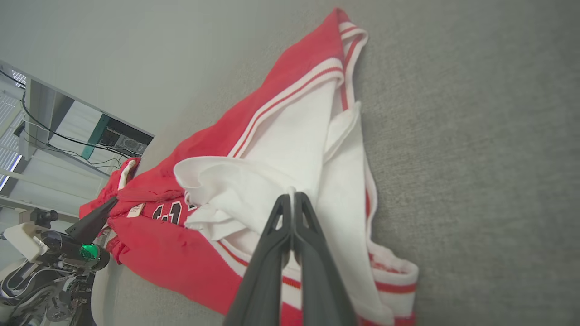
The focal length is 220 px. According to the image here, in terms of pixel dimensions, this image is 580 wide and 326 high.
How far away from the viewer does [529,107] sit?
80 millimetres

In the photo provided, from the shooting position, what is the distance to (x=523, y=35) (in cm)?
9.0

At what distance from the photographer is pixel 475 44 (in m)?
0.10

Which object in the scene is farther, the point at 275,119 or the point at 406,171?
the point at 275,119

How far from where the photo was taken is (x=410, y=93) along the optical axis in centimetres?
11.5

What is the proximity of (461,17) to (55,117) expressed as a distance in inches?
60.49

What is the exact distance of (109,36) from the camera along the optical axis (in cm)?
64.3

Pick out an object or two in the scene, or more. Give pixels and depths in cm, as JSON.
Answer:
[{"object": "cluttered dark shelf", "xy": [127, 137], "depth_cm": 138.1}, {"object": "grey panel", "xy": [42, 107], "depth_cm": 90.0}]

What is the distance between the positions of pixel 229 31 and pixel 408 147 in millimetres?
681

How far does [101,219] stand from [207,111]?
0.815 ft

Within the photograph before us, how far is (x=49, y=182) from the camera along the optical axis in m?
1.80

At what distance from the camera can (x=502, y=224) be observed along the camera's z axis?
0.244 feet

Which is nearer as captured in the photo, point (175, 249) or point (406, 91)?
point (406, 91)

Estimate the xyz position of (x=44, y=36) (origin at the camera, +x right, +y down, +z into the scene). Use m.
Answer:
(-0.758, -0.446, 0.637)

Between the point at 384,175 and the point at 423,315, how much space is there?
2.31 inches

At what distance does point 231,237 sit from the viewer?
5.45 inches

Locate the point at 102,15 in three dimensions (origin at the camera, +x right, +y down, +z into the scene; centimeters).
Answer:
(-52.2, -46.1, 59.0)
